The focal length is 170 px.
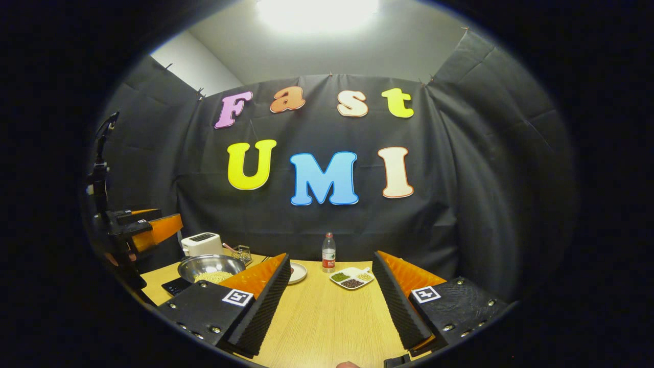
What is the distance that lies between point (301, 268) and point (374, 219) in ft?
1.458

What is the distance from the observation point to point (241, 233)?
0.839 meters

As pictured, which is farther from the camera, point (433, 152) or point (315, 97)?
point (315, 97)

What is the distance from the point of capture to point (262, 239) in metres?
0.833

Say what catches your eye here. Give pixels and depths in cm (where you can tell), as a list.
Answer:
- cooktop [176,286]
- pot [212,268]: 47.0 cm
- bottle [328,252]: 66.4 cm
- divided dish [351,277]: 58.0 cm

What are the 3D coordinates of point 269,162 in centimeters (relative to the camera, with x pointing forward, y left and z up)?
(85.8, 32.6, 15.6)

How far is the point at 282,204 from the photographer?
2.769 ft

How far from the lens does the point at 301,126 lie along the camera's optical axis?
876mm

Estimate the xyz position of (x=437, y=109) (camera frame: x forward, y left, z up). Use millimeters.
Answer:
(754, -696, 568)

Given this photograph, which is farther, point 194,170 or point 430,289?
point 194,170

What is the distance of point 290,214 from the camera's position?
83.6 cm

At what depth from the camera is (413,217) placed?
738 millimetres

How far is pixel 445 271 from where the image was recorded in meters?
0.604

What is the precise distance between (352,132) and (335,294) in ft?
2.855

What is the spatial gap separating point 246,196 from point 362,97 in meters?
0.978

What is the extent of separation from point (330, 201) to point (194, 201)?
87.4cm

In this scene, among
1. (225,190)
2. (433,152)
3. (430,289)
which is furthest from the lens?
(225,190)

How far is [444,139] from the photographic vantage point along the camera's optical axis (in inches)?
27.91
